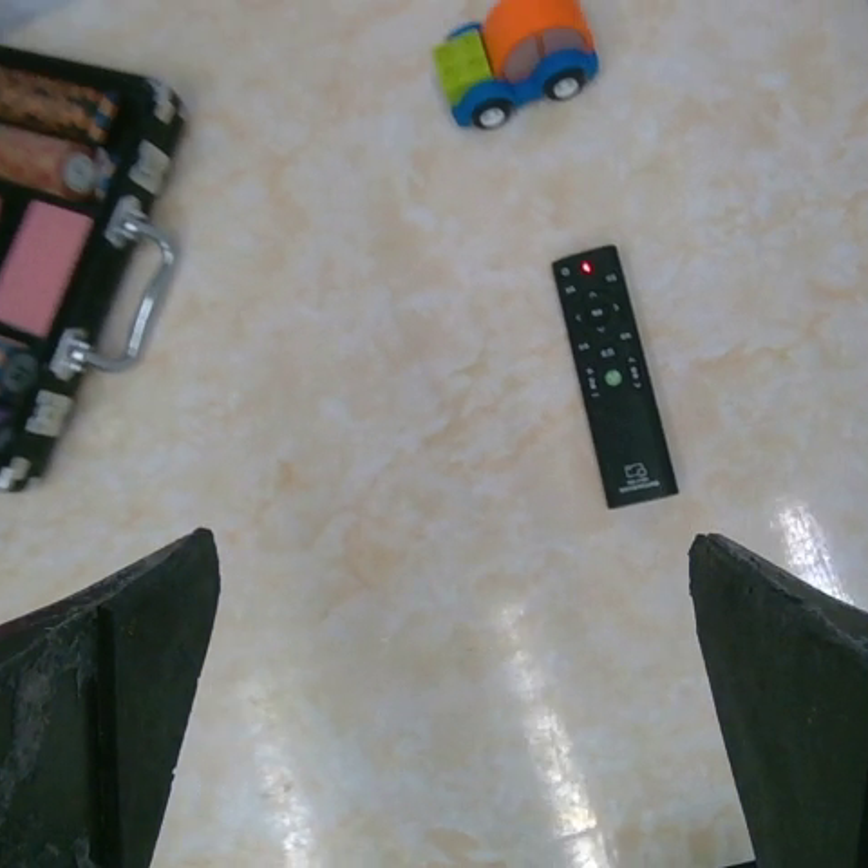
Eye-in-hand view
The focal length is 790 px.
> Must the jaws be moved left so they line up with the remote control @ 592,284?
no
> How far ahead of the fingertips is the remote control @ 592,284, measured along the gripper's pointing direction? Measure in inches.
11.3 in more.
